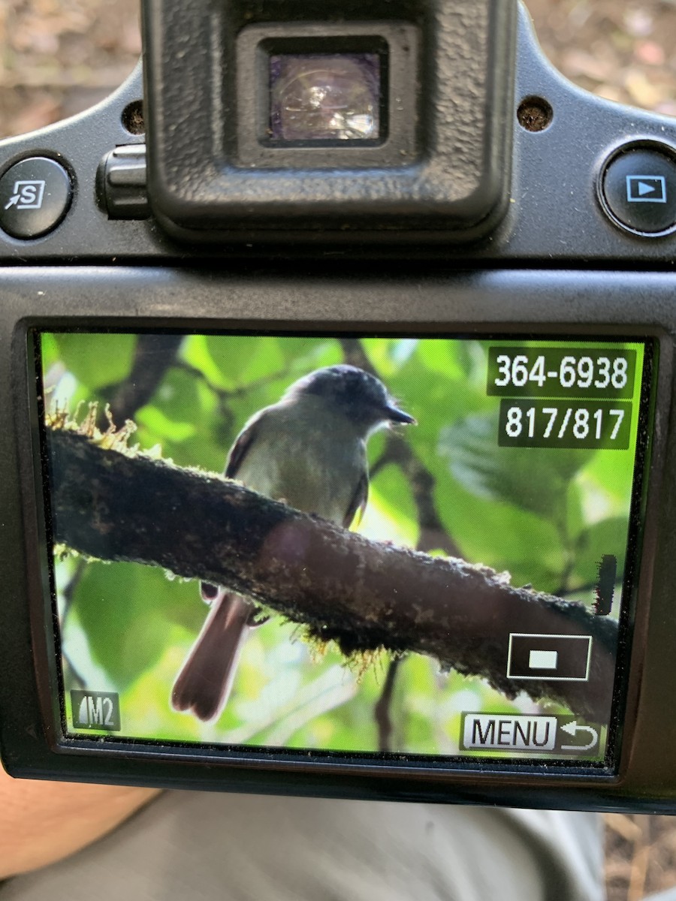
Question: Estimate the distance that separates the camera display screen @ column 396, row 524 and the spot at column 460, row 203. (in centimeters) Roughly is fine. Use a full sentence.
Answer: A string stretched from the camera display screen @ column 396, row 524 to the spot at column 460, row 203 would measure 3 cm.

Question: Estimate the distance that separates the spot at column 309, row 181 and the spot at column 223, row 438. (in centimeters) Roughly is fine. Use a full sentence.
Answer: A string stretched from the spot at column 309, row 181 to the spot at column 223, row 438 would measure 3 cm.

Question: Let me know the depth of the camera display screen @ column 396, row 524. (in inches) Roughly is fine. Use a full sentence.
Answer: Measured from the camera, the camera display screen @ column 396, row 524 is 5 in away.

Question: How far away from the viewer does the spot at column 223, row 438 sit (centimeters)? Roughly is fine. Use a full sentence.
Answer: The distance from the camera to the spot at column 223, row 438 is 13 cm.

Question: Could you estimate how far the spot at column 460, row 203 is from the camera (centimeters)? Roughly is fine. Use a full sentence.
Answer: The camera is separated from the spot at column 460, row 203 by 12 cm.

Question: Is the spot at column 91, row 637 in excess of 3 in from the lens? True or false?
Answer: true

